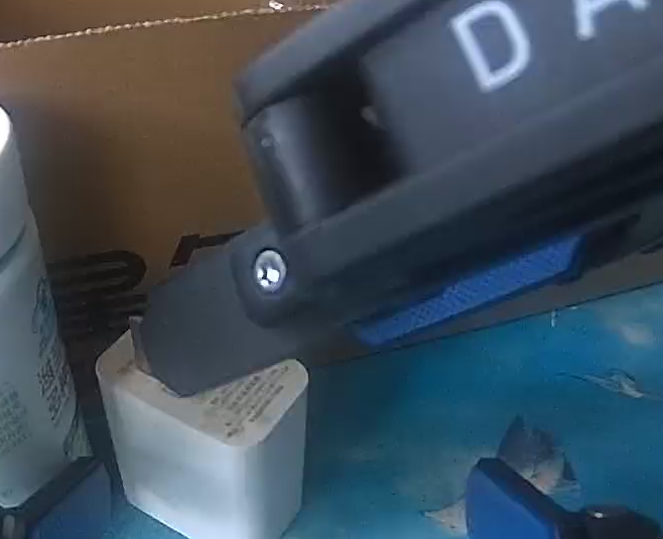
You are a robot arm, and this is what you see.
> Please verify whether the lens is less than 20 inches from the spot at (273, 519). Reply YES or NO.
YES.
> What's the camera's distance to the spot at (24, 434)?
5.5 inches.
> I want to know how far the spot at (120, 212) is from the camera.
6.9 inches.
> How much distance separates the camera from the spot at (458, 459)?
8.4 inches.
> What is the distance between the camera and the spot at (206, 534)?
7.1 inches.
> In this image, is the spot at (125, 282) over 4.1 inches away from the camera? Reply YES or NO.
YES.
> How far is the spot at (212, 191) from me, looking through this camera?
7.1 inches.
